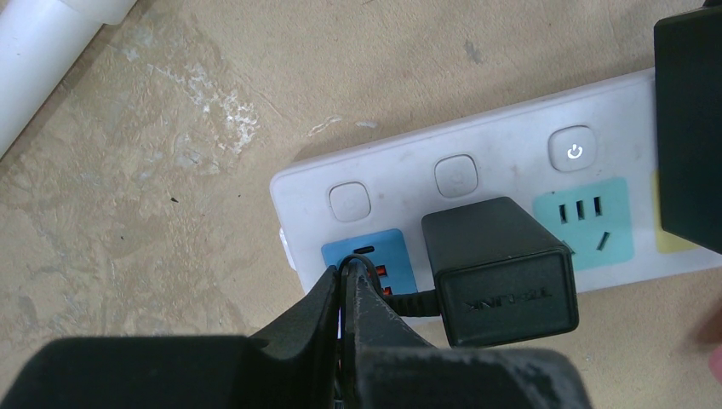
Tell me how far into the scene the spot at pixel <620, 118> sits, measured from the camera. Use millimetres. 125 millimetres.
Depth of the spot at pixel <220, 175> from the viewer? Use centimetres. 17.6 centimetres.
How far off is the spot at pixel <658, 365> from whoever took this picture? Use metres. 0.182 metres.
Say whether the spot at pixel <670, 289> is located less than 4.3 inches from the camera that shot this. No.
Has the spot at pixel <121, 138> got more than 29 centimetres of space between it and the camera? No.
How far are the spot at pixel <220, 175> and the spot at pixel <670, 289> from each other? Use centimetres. 22.1 centimetres.
